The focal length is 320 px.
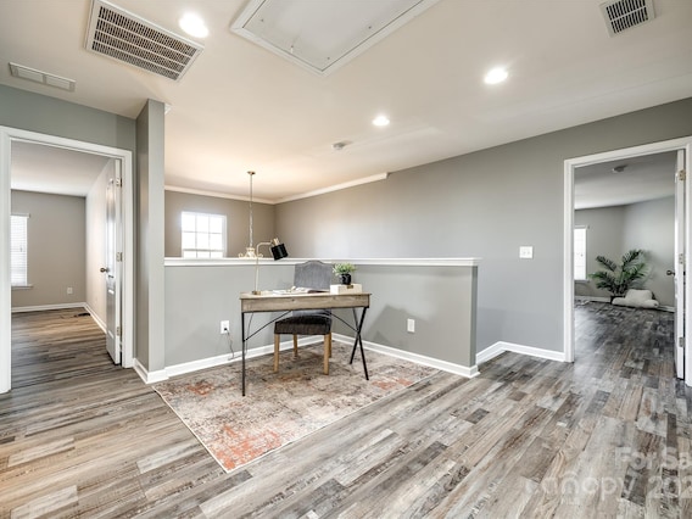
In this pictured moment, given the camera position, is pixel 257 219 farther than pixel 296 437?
Yes

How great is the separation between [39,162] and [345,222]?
4529 millimetres

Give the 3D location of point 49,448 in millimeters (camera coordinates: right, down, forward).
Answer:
(-1689, 1080, 1857)

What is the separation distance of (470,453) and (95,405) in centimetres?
260

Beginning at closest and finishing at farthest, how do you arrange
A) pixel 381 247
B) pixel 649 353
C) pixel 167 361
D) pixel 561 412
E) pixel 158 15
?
pixel 158 15
pixel 561 412
pixel 167 361
pixel 649 353
pixel 381 247

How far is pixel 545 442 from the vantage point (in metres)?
1.87

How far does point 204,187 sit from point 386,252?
3750mm

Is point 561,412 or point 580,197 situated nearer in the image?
point 561,412

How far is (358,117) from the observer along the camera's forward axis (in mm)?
3160

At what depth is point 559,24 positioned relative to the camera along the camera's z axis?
186 centimetres

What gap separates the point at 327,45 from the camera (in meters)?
2.07

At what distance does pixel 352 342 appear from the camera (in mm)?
3937

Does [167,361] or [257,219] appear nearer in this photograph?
[167,361]

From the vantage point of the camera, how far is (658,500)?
55.7 inches

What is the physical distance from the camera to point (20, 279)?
631 cm

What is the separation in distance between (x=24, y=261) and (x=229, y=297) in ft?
19.4

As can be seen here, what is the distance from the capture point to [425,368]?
10.1ft

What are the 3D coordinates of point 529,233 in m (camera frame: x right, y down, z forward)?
(2.07, -0.30, 3.58)

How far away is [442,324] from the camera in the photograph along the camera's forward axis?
10.1ft

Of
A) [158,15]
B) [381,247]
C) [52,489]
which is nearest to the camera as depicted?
[52,489]

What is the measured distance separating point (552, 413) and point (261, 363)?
2.52 m

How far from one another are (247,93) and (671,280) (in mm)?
8985

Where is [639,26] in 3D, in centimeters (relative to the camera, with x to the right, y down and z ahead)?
(174, -139, 187)
